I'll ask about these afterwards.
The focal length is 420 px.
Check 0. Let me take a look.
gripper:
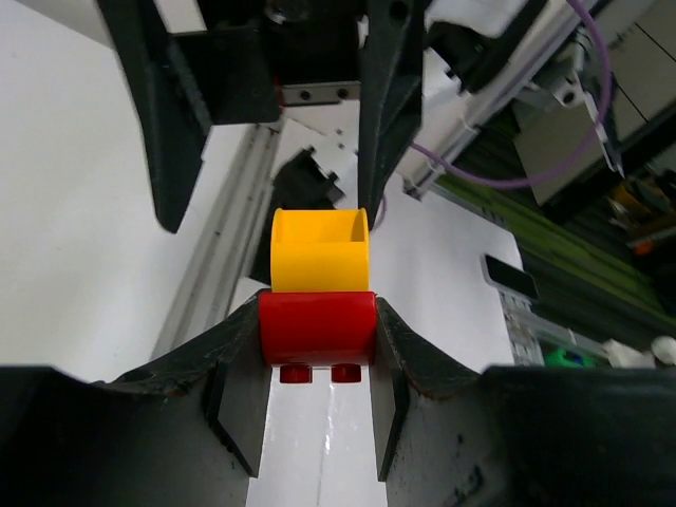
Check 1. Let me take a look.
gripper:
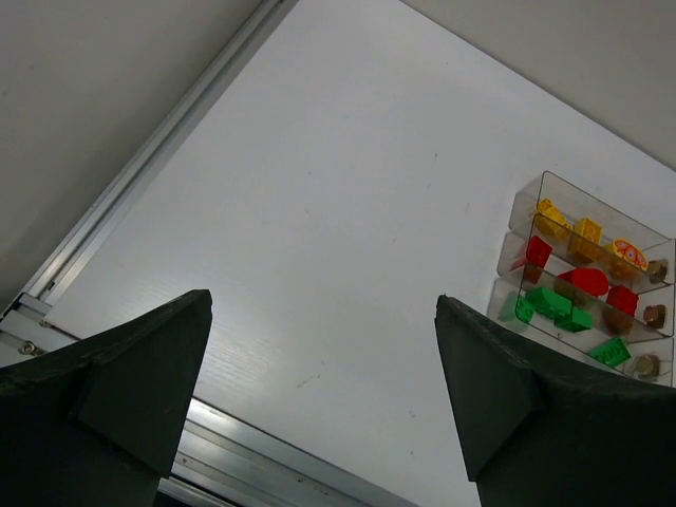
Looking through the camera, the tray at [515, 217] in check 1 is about 60 cm away.
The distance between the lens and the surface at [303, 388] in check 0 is 51 cm.
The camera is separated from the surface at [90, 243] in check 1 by 44 cm.
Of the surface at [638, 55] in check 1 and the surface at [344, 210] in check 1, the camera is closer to the surface at [344, 210] in check 1.
